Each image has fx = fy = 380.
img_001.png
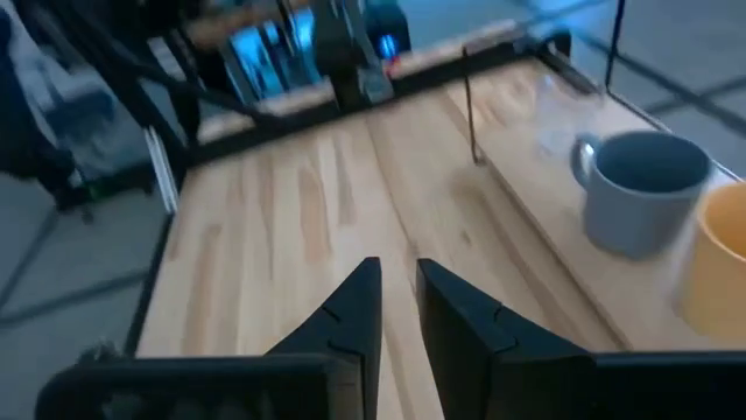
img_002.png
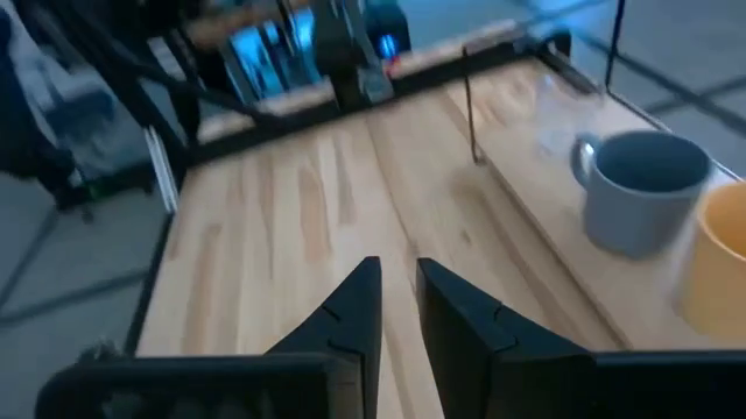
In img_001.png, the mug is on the right.
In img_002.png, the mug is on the right.
